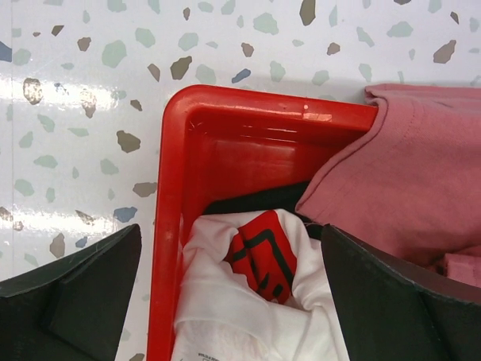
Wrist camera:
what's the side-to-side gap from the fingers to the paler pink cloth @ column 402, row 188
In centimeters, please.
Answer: right by 11.7 centimeters
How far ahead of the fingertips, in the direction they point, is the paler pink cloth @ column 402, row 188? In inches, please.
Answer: roughly 2.2 inches
